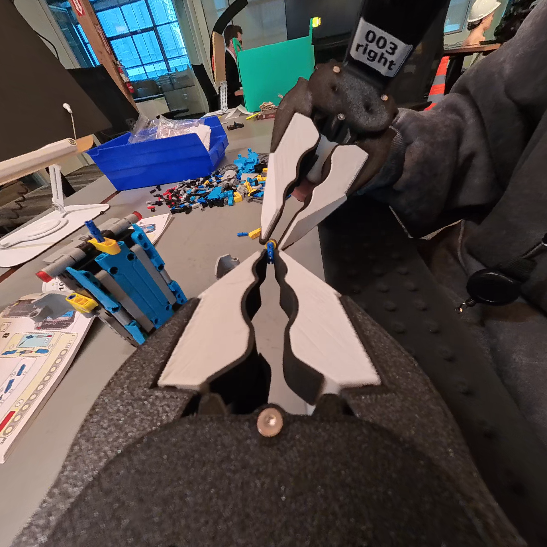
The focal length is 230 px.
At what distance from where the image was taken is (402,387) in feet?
0.205

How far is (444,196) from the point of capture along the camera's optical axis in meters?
0.280

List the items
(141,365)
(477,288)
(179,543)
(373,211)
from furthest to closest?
(373,211)
(477,288)
(141,365)
(179,543)

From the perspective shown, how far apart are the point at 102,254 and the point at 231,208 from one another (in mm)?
290

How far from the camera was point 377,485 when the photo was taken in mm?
43

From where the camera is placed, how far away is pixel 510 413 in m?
0.129

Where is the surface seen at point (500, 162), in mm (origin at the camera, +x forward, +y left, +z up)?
(259, -256, 126)

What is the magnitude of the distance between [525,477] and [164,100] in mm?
6209

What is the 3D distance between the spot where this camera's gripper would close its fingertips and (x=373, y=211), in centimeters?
21.7

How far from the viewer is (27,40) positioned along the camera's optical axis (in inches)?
16.68

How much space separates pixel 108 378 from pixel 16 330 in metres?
0.147

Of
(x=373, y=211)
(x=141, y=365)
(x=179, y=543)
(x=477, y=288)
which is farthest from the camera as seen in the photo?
(x=373, y=211)

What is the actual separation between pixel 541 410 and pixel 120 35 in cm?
775.1

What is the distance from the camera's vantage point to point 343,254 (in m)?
0.254

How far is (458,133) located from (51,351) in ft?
1.651

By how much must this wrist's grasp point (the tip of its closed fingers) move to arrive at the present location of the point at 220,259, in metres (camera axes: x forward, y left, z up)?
(0.126, 0.065, 0.003)

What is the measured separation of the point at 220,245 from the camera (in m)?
0.342

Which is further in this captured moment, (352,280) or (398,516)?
(352,280)

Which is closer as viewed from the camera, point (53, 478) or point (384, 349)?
point (384, 349)

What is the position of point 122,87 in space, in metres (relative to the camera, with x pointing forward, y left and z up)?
(3.429, 2.262, 2.786)

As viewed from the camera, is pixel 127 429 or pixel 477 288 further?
pixel 477 288

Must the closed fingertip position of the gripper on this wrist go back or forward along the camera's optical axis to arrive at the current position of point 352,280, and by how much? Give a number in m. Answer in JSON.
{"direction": "forward", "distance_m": 0.070}

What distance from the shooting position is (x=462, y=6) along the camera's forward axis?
12.160 ft

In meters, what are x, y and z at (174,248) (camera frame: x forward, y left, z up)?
(0.356, 0.154, 0.039)

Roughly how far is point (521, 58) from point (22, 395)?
554 millimetres

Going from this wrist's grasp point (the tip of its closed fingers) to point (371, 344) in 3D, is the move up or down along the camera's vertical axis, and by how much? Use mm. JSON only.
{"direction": "down", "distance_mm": 38}

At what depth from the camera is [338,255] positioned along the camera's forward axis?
0.255 m
